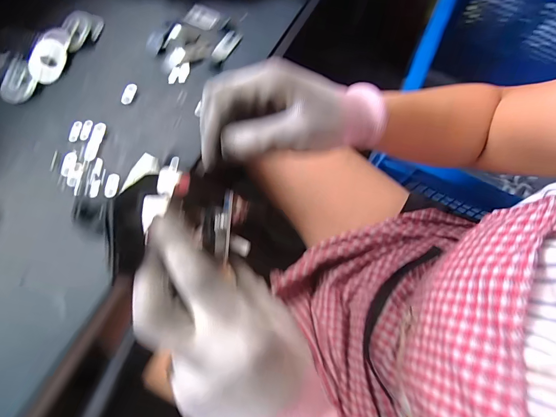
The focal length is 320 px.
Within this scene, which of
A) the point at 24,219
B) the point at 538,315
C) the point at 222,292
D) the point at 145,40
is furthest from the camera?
the point at 145,40

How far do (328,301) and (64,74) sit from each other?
43.2 cm

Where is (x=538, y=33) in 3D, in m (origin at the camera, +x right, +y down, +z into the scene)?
(0.592, -0.397, 0.721)

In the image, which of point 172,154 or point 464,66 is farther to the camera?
point 464,66

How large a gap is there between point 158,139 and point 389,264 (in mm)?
316

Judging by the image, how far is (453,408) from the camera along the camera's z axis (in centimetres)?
20.8

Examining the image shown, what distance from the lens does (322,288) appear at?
1.312ft

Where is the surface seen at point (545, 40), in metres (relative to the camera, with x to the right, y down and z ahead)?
(0.610, -0.383, 0.724)

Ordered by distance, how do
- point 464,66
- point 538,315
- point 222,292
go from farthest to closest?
point 464,66 > point 538,315 > point 222,292

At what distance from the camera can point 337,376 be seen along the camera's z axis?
1.179 feet

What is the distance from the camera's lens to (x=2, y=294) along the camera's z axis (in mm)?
306

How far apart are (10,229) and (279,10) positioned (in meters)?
0.429

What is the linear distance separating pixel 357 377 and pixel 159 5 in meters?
0.535

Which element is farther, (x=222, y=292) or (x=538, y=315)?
(x=538, y=315)

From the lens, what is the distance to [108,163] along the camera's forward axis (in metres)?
0.349

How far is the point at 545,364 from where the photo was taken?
17.0 centimetres

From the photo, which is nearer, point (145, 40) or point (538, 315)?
point (538, 315)

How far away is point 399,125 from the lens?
0.294 metres

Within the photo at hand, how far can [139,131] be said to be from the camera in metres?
0.369

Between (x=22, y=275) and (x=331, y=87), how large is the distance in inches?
13.67

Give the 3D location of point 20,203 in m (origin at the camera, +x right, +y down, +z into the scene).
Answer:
(-0.267, -0.005, 0.329)

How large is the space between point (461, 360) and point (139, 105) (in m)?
0.408

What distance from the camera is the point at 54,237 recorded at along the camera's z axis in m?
0.339
